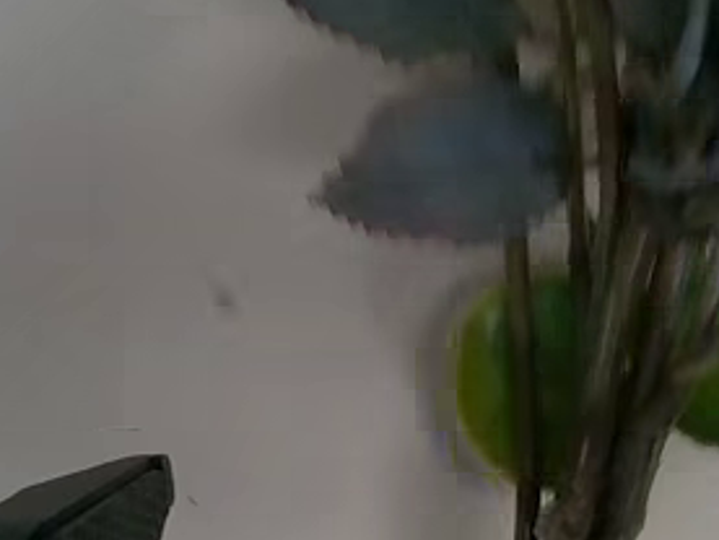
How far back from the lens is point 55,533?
The camera is 7.7 cm from point 55,533.
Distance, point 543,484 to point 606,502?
My estimate is 1.2 cm.
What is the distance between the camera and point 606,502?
It's roughly 14.0 cm from the lens.
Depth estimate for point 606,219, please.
Maybe 12.2 cm.
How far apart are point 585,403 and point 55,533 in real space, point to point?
It's about 7.9 cm.
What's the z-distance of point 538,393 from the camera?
Point 538,393 sits about 14.8 cm away.
